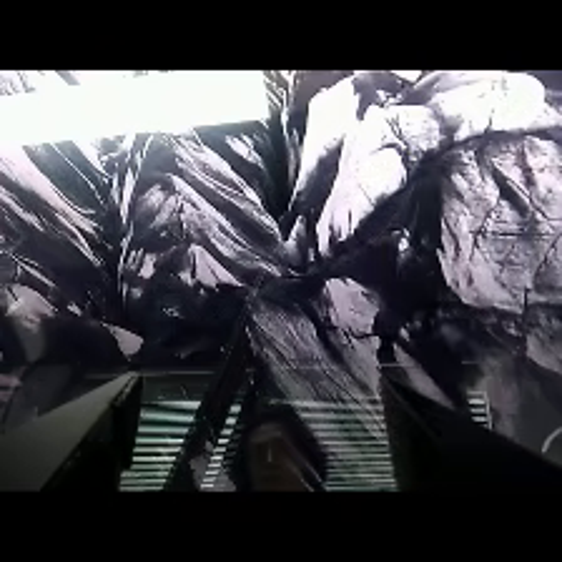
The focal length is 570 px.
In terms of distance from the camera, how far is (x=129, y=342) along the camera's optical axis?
0.335m

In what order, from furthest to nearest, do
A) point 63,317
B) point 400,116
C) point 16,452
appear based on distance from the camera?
point 63,317
point 400,116
point 16,452

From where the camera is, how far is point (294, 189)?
0.258 metres

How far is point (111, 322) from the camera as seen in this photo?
0.329m

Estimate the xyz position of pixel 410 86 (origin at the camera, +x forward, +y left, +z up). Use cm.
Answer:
(22.2, -6.4, 8.7)

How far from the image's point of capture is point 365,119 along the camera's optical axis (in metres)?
0.233

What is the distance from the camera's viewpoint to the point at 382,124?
23.3 cm

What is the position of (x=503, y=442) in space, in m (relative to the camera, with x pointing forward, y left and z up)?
(0.137, -0.061, -0.031)

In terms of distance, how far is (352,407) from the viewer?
32.4 centimetres

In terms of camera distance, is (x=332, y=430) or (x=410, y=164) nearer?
(x=410, y=164)

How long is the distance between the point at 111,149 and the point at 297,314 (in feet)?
0.399

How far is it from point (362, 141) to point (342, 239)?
0.047 m

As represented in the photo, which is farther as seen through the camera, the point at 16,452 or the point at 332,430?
the point at 332,430

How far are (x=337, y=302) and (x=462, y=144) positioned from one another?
9.4 centimetres

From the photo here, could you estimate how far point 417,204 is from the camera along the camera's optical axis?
0.248 metres

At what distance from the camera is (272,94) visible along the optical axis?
9.31 inches

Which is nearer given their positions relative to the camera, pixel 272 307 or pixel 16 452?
pixel 16 452

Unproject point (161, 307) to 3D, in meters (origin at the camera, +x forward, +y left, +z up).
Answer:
(0.315, 0.045, 0.002)

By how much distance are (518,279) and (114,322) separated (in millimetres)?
210

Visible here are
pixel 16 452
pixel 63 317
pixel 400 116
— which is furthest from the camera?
pixel 63 317

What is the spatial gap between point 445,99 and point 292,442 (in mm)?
212

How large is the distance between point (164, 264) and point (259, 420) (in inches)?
4.46

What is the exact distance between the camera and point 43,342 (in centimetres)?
35.0
